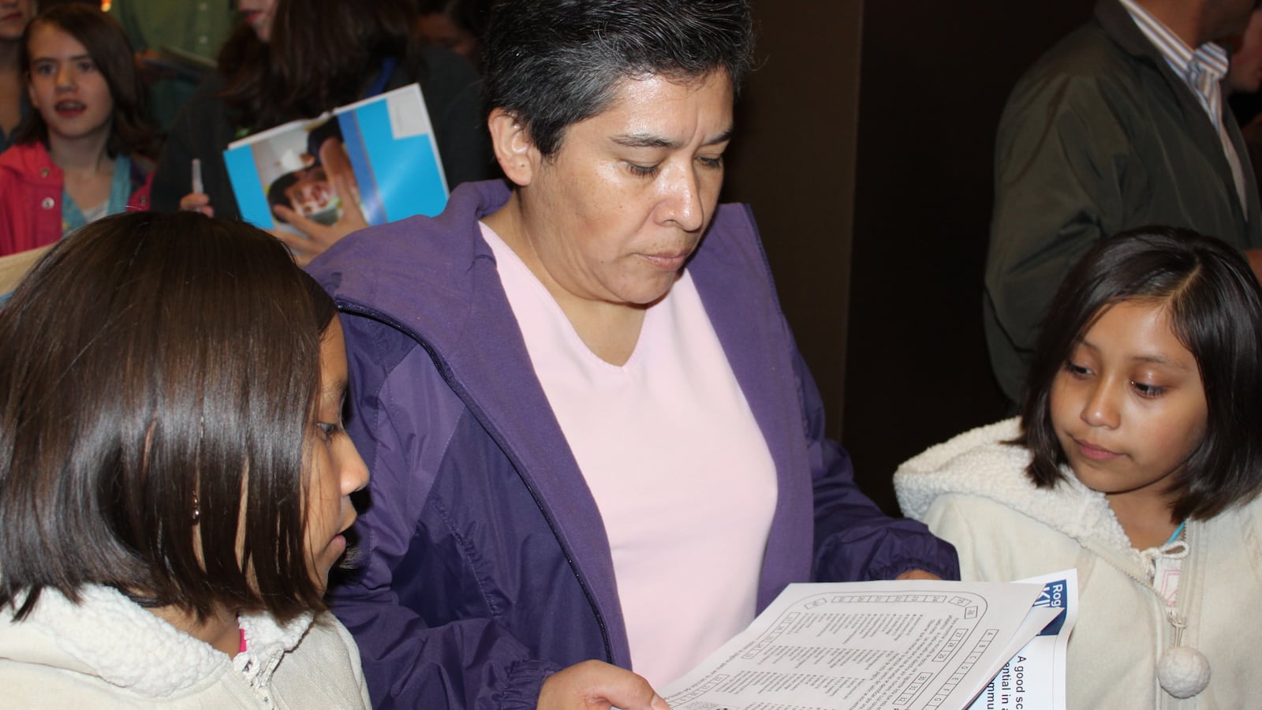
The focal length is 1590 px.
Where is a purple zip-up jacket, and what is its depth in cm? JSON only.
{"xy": [517, 479], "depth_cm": 115.7}
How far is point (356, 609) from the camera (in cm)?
113.8
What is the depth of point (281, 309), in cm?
97.9
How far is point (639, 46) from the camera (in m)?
1.143
